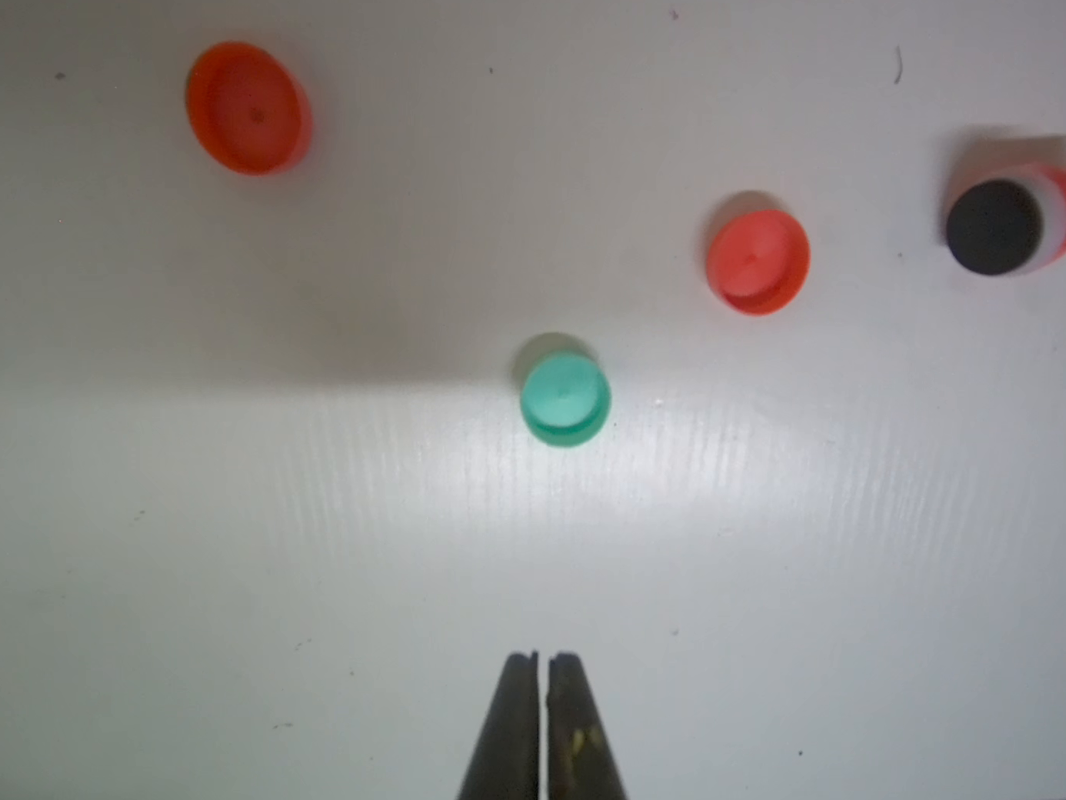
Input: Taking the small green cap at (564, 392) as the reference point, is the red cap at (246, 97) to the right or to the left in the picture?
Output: left
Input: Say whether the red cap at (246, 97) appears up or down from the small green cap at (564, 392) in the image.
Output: up
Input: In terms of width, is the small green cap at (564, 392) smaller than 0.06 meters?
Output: yes
